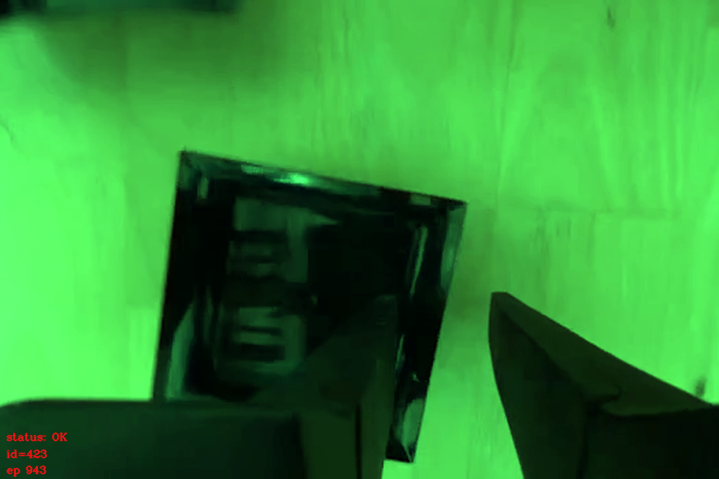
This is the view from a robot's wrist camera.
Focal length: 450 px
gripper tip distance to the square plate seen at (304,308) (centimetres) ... 3.4
